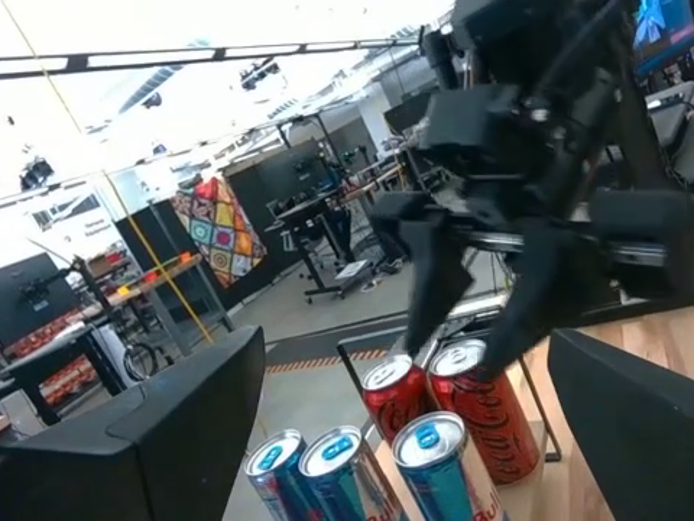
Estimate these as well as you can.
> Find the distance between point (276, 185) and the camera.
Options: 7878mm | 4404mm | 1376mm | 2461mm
4404mm
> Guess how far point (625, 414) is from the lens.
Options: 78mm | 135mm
78mm
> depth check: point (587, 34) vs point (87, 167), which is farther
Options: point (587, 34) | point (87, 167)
point (87, 167)
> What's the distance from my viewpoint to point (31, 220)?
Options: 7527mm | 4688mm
4688mm
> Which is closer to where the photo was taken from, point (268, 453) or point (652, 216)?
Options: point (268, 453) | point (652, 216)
point (652, 216)
